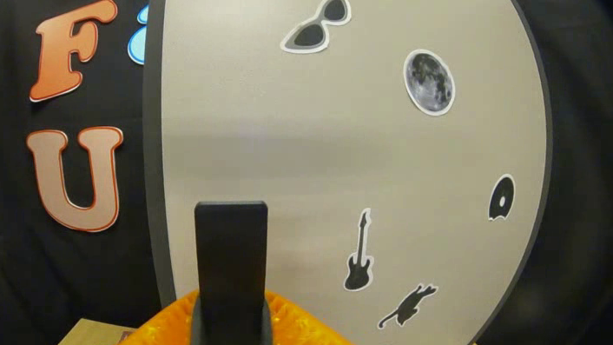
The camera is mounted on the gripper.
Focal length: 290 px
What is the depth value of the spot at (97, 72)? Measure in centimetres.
41.3 cm

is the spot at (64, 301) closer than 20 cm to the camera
no

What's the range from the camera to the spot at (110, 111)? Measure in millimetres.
437 mm

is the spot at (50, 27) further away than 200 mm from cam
yes

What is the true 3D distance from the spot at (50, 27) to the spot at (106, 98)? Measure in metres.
0.276 m

